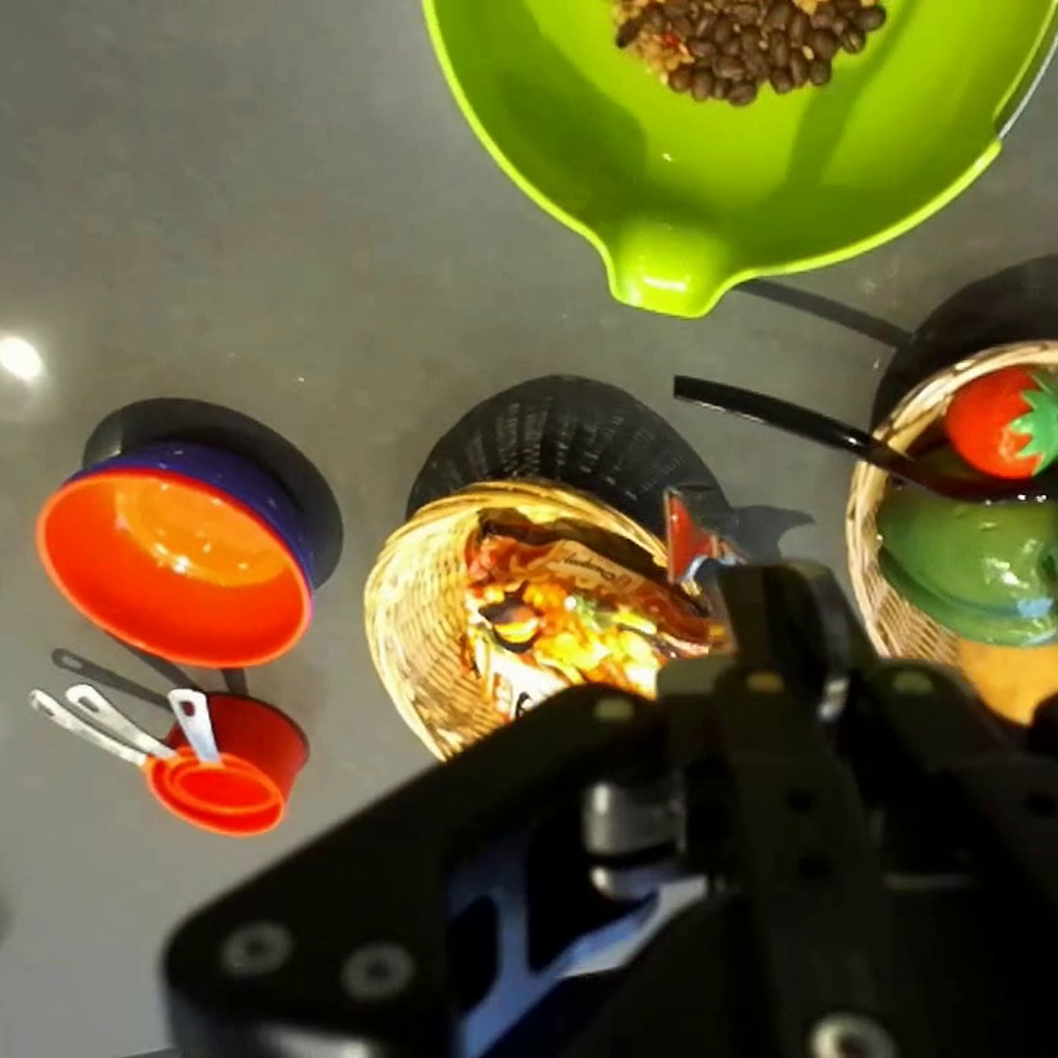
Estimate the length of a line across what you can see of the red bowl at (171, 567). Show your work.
Actual span: about 14.0 cm
Edge pixels: (44, 508), (307, 625)
Span in the image = sqrt((307 - 44)^2 + (625 - 508)^2) = 288 px
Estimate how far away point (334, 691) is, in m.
0.67
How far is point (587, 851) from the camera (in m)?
0.12
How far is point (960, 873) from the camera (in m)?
0.10
